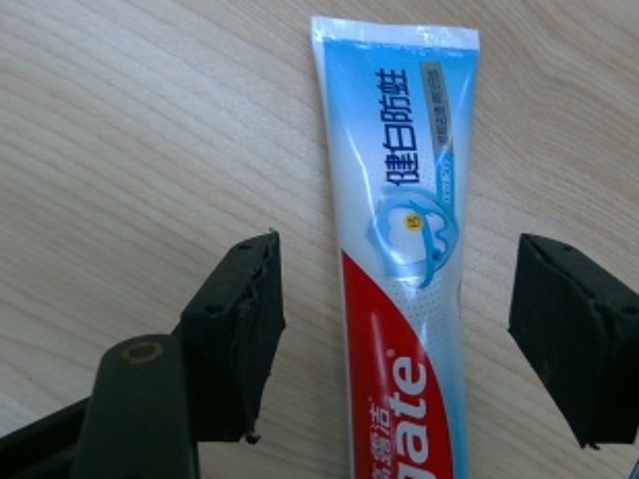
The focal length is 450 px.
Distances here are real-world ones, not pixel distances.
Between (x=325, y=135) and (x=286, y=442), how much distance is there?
0.352 ft

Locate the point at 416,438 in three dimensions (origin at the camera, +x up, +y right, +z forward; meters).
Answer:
(-0.057, 0.028, 0.126)

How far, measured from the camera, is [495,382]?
6.36 inches

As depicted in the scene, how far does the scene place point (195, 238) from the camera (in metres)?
0.154

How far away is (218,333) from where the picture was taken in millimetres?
71

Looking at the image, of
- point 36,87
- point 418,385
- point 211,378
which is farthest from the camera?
point 36,87

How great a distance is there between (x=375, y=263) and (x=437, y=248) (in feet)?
0.063

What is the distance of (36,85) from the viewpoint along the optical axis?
151mm

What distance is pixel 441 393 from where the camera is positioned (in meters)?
0.128

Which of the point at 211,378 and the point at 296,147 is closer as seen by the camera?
the point at 211,378

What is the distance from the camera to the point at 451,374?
0.428ft

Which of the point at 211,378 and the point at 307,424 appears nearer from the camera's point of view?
the point at 211,378

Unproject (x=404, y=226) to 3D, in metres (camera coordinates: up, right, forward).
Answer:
(0.004, 0.026, 0.133)

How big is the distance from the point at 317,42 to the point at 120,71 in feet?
0.214

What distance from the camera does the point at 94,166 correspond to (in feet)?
0.498

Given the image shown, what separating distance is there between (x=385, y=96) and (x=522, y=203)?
0.066 m

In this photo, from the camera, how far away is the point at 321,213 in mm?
157

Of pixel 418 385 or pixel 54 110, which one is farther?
pixel 54 110

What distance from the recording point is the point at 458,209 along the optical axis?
5.51 inches

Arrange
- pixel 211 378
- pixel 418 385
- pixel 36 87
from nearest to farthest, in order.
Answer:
pixel 211 378, pixel 418 385, pixel 36 87

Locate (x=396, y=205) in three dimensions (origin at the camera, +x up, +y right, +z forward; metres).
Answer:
(0.010, 0.023, 0.134)

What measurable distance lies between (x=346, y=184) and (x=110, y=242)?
79 mm

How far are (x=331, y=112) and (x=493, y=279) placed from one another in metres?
0.084
